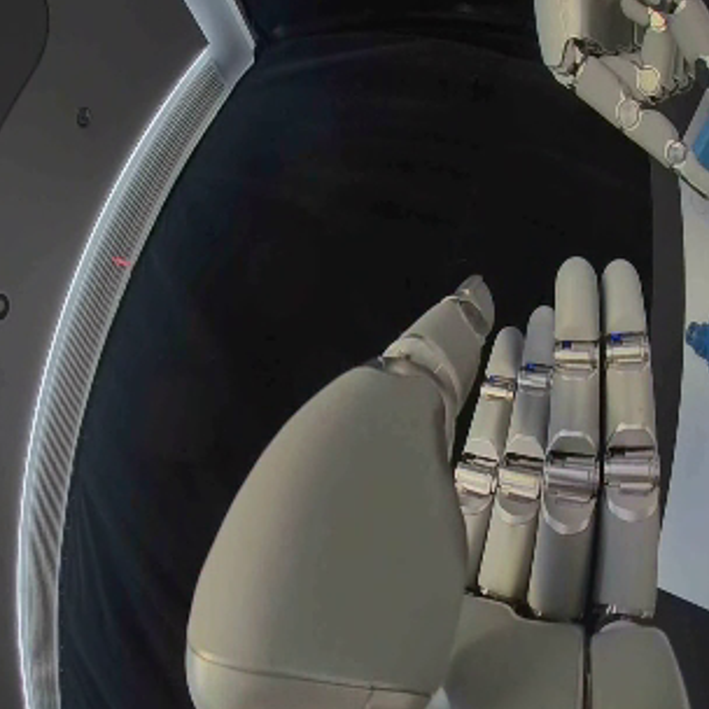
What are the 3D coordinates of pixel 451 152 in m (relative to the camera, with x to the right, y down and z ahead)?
(0.224, -0.411, 0.724)

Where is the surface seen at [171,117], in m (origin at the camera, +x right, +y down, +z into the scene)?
(-0.751, -0.761, 1.072)

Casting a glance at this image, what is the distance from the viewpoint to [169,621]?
2.228 feet

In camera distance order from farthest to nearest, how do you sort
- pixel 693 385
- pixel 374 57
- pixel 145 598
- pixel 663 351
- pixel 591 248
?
pixel 374 57, pixel 145 598, pixel 591 248, pixel 663 351, pixel 693 385

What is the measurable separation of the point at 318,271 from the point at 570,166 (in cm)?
64.2

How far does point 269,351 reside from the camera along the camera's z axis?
74.6 cm

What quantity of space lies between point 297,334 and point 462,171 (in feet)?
1.63

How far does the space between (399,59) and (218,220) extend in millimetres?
695

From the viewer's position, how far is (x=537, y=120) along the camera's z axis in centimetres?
67.5

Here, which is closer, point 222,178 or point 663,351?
point 663,351

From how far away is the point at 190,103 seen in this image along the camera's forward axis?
1.11 meters

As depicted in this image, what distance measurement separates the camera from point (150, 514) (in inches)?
30.23

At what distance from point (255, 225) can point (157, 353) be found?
42.0 cm

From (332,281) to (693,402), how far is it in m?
0.68

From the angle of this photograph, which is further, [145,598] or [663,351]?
[145,598]

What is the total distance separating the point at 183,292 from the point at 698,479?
111.2 centimetres

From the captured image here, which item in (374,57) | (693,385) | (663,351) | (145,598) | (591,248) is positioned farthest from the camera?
(374,57)

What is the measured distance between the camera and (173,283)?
0.94 metres

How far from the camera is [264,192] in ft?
2.94

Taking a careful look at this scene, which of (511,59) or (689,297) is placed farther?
(511,59)

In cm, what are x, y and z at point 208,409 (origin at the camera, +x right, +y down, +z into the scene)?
(-37.2, 10.1, 77.1)

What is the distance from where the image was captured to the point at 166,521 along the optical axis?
2.447 feet

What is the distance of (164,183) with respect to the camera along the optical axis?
1.10m
